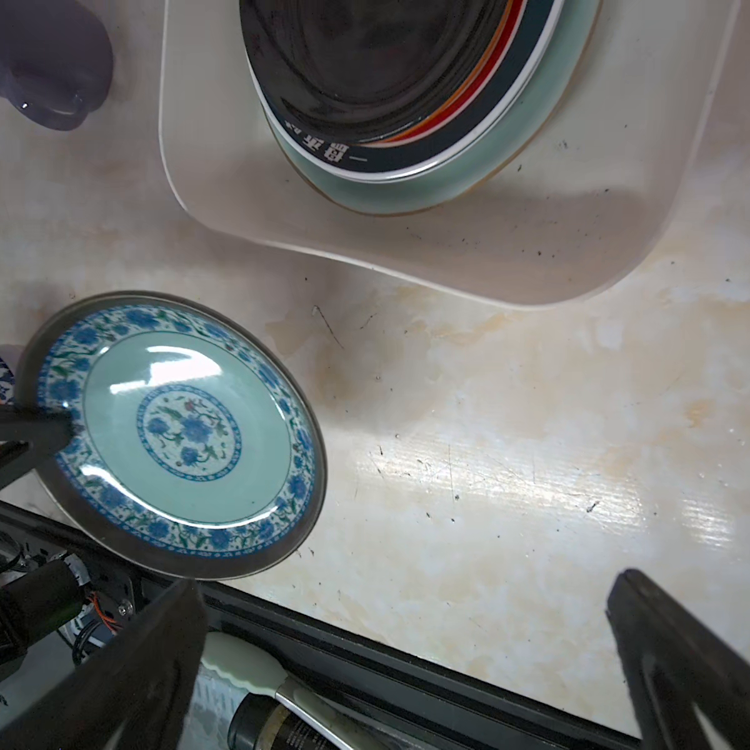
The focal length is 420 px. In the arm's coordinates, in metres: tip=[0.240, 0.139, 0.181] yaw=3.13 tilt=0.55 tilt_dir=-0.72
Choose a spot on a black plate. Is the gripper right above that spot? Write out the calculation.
Black plate: pixel (360, 66)
Where the gripper would land: (528, 415)
Offset right in the image ≈ -0.083 m
Offset up in the image ≈ 0.177 m
Image right, in the arm's axes = (cos(yaw), sin(yaw)) = (cos(3.13), sin(3.13)) = (-1.000, 0.012)
Image up, in the arm's axes = (-sin(yaw), cos(yaw)) = (-0.012, -1.000)
Move = offset right · image right + offset up · image up = -0.083 · (-1.000, 0.012) + 0.177 · (-0.012, -1.000) = (0.081, -0.178) m
New position = tip + move = (0.240, 0.139) + (0.081, -0.178) = (0.321, -0.039) m
Distance to move = √(0.081² + (-0.178)²) = 0.196 m
Lined up (within 0.02 m)? 0.196 ≥ 0.02, so no
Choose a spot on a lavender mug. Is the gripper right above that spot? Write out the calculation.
Lavender mug: pixel (27, 50)
Where the gripper would land: (528, 415)
Offset right in the image ≈ -0.337 m
Offset up in the image ≈ 0.226 m
Image right, in the arm's axes = (cos(yaw), sin(yaw)) = (cos(3.13), sin(3.13)) = (-1.000, 0.012)
Image up, in the arm's axes = (-sin(yaw), cos(yaw)) = (-0.012, -1.000)
Move = offset right · image right + offset up · image up = -0.337 · (-1.000, 0.012) + 0.226 · (-0.012, -1.000) = (0.334, -0.230) m
New position = tip + move = (0.240, 0.139) + (0.334, -0.230) = (0.574, -0.091) m
Distance to move = √(0.334² + (-0.230)²) = 0.406 m
Lined up (within 0.02 m)? 0.406 ≥ 0.02, so no
